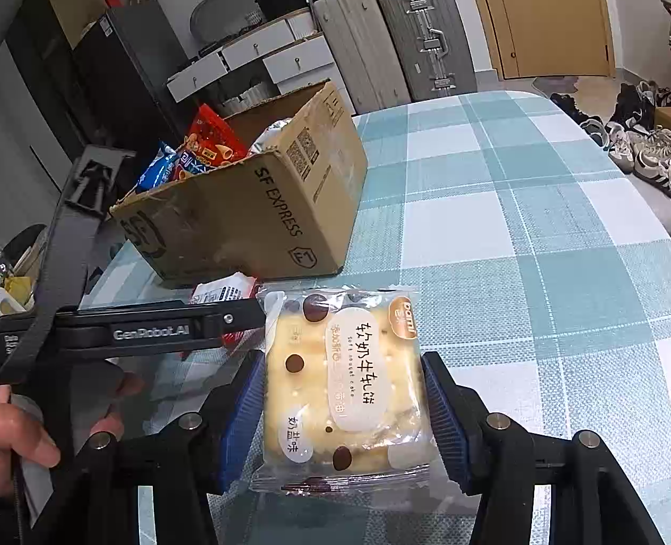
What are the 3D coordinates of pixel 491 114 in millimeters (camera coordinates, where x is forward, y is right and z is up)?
(379, 217, 223)

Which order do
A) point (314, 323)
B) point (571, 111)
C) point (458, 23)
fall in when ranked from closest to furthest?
point (314, 323), point (571, 111), point (458, 23)

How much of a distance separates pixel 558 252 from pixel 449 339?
0.106 meters

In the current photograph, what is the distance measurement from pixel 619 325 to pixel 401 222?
0.636ft

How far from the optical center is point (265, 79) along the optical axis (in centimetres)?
189.3

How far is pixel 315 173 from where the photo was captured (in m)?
0.223

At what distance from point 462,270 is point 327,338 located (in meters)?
0.130

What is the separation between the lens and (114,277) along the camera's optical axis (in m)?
0.446

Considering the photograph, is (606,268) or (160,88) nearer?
(606,268)

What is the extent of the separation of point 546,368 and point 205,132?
0.344 meters

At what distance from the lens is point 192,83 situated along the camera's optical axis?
1.698 m

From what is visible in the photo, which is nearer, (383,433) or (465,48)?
(383,433)

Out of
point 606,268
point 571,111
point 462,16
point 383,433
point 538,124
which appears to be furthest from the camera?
point 462,16

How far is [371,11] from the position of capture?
1372mm

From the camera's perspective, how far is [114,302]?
384mm

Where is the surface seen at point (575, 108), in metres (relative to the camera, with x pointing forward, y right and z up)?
(1.132, 1.184, 0.825)

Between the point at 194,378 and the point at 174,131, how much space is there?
86.01 inches

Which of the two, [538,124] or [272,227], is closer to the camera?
[272,227]

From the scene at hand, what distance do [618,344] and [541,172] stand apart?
0.628 feet

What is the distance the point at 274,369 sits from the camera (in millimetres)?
120

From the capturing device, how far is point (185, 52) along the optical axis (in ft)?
5.970

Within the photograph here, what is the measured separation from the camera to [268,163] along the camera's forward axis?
190mm

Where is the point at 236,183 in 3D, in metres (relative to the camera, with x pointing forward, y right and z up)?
(0.207, -0.067, 0.060)
